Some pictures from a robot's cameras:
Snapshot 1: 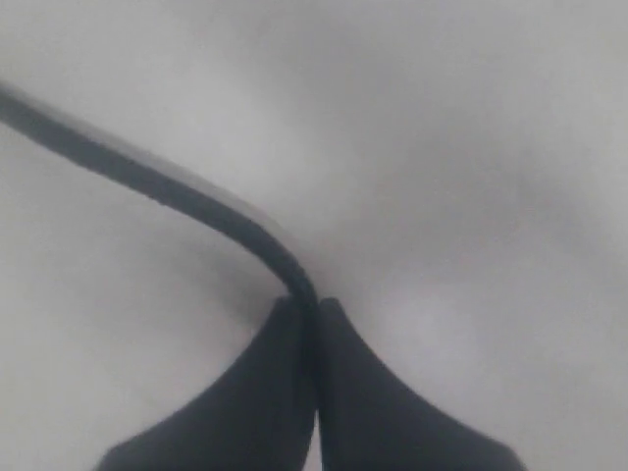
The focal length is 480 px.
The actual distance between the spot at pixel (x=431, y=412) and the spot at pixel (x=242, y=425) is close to 2.5cm.
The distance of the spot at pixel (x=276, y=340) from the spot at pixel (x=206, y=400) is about 2.3cm.
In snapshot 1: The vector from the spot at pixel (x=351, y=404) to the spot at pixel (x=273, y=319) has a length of 3.4cm.
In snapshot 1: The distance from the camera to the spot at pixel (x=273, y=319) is 10.1cm.
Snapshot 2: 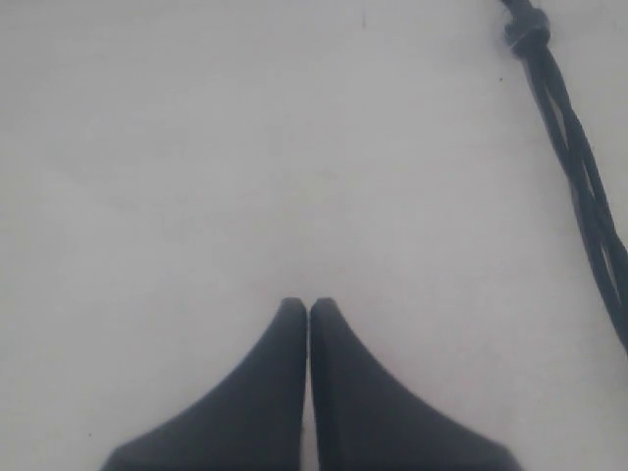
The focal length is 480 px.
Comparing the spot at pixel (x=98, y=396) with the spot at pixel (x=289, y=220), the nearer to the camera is the spot at pixel (x=98, y=396).
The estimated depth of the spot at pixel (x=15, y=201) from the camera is 32.4cm.
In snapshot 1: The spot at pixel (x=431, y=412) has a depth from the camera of 6.6cm.
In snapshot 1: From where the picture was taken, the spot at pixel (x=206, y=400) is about 7.0cm away.
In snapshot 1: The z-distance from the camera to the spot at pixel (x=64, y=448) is 14.6cm.
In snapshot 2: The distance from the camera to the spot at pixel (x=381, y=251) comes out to 30.3cm.
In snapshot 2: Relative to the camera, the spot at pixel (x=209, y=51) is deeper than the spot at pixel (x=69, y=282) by 9.3cm.
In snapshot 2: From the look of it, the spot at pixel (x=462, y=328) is 28.1cm from the camera.
